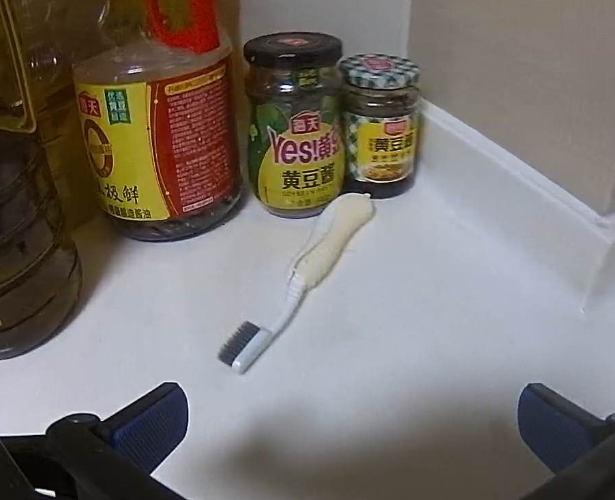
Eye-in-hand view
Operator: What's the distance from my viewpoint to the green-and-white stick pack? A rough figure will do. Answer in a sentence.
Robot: This image doesn't seem to have a green-and-white stick pack in it.
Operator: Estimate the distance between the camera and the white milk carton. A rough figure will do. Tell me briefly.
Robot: I don't see a white milk carton.
Operator: Where in the image can you see the small brush?
Robot: 298,282
